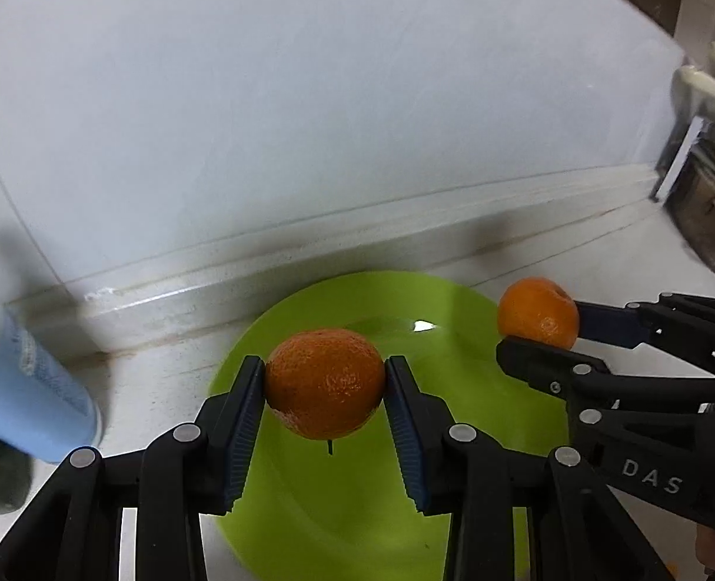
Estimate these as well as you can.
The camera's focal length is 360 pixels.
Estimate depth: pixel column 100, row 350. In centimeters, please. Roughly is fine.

The camera sees pixel column 100, row 350 at a depth of 20 centimeters.

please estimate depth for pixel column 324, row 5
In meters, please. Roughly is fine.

Looking through the camera, pixel column 324, row 5 is about 0.12 meters away.

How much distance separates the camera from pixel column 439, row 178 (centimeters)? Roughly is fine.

Measured from the camera, pixel column 439, row 178 is 24 centimeters away.

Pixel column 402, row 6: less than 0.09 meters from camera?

No

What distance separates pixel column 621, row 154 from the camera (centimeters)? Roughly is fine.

The z-distance from the camera to pixel column 621, row 154 is 33 centimeters.

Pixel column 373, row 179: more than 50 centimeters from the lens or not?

No

